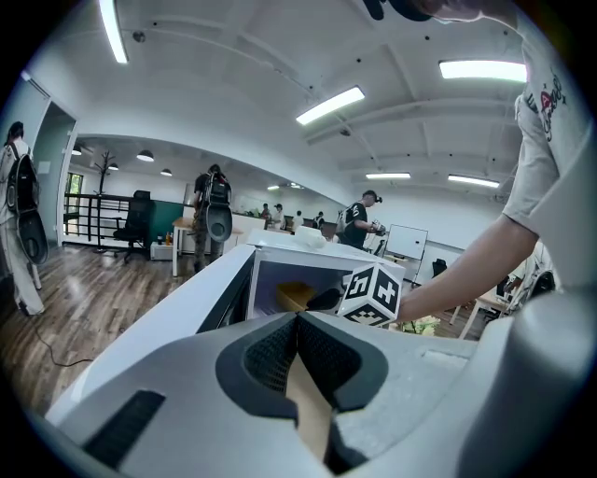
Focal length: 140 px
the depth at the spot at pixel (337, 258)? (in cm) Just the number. 31.1
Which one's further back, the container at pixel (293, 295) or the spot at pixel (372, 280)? container at pixel (293, 295)
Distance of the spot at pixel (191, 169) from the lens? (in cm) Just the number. 396.2
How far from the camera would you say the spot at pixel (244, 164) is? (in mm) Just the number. 2858
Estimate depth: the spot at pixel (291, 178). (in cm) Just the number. 358.7
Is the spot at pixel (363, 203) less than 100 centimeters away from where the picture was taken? No.
